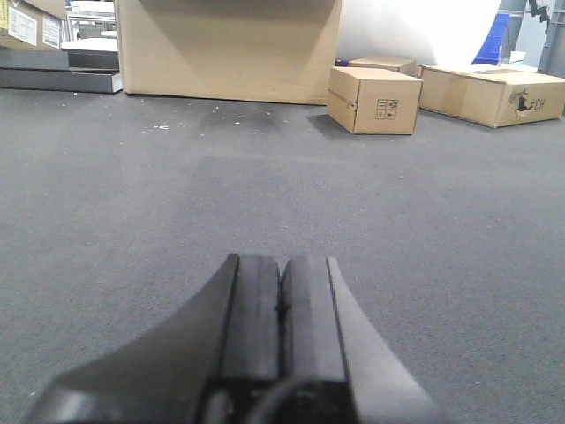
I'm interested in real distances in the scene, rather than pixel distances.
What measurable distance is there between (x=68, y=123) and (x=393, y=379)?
2.423ft

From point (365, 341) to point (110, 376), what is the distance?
4.6 cm

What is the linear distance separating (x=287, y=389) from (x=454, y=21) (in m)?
1.11

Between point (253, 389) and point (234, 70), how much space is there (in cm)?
87.8

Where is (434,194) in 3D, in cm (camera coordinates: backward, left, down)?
(-52.8, -19.6, 0.3)

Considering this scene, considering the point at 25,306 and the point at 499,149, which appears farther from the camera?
the point at 499,149

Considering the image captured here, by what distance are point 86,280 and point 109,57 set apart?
0.77 metres

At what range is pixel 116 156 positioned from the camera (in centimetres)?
57.9

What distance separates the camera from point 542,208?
0.51m

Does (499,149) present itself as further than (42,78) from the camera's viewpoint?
No

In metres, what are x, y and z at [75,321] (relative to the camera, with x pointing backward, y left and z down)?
(-0.293, 0.131, 0.086)

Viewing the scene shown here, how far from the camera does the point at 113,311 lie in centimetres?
30.5

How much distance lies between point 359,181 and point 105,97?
1.930 ft

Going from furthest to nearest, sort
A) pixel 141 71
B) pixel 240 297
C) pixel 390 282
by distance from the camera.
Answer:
pixel 141 71, pixel 390 282, pixel 240 297

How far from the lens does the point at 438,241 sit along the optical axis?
0.42 meters

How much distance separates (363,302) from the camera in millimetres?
329

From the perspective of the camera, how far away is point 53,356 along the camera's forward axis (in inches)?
10.41

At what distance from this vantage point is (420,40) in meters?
1.00

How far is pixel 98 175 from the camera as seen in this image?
522mm

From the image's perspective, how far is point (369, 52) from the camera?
1069mm

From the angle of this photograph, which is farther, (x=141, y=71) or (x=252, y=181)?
(x=141, y=71)

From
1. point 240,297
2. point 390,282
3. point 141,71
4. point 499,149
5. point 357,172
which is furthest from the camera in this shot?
point 141,71

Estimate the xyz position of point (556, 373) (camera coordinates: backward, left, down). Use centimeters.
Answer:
(-27.5, -17.9, 11.4)
